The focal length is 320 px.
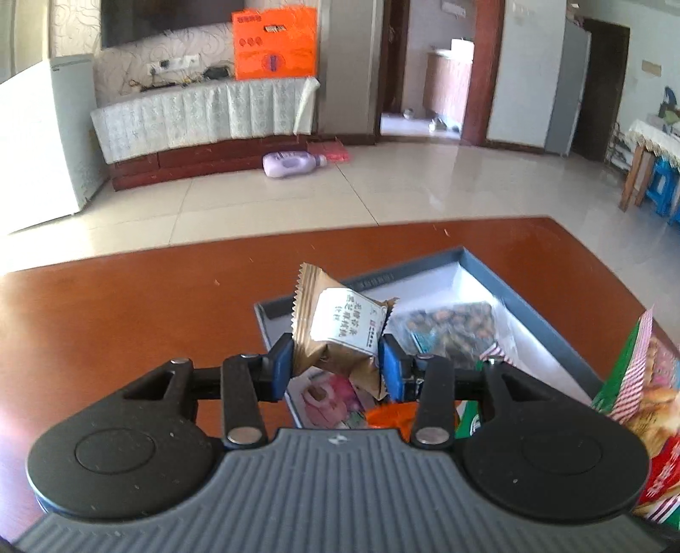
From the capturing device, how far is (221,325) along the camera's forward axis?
221mm

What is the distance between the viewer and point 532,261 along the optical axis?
0.982 ft

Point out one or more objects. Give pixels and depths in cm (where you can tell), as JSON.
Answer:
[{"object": "brown biscuit packet", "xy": [340, 330], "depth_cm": 11.6}, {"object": "box", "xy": [527, 306]}, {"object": "bench", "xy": [128, 306], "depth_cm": 22.5}]

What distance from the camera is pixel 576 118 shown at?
7.484 feet

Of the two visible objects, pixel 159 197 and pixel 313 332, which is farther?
pixel 159 197

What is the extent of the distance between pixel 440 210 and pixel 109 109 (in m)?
1.72

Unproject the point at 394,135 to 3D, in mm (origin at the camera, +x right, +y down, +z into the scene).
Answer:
(432, -1013, 2303)

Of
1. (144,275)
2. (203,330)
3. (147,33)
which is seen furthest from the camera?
(147,33)

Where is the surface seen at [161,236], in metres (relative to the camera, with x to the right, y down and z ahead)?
(-0.699, -0.116, 1.105)

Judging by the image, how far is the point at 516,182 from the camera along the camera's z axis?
5.743ft

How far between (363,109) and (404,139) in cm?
49.6

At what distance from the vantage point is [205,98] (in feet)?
4.18

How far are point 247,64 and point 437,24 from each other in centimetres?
254.3

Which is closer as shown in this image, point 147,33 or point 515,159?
point 147,33

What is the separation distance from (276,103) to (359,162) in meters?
0.61

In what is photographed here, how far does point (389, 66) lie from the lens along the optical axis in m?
2.83

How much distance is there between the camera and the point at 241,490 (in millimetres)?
50

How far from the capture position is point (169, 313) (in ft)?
0.74
